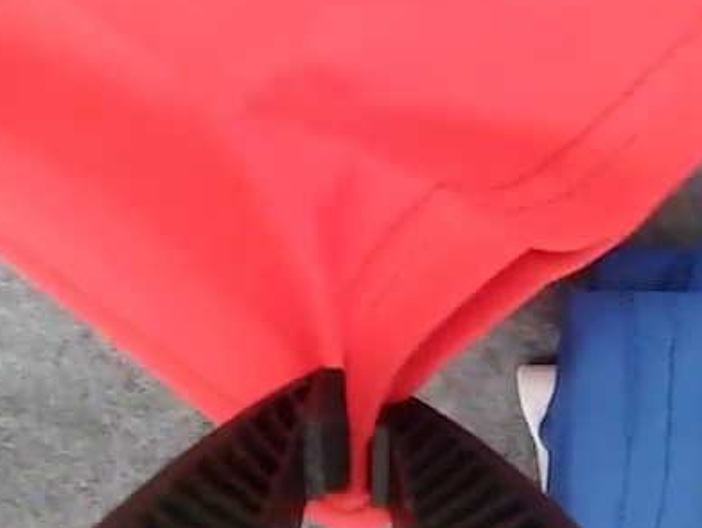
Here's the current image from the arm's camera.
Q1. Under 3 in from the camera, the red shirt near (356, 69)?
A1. No.

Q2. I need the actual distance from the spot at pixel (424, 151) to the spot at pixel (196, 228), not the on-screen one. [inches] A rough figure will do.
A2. 2 in.

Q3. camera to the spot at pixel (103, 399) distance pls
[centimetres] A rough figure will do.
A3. 20 cm.

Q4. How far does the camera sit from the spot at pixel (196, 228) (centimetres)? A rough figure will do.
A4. 15 cm.

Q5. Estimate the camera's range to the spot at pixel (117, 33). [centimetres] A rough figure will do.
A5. 15 cm.

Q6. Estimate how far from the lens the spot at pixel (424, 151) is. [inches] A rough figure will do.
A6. 5 in.

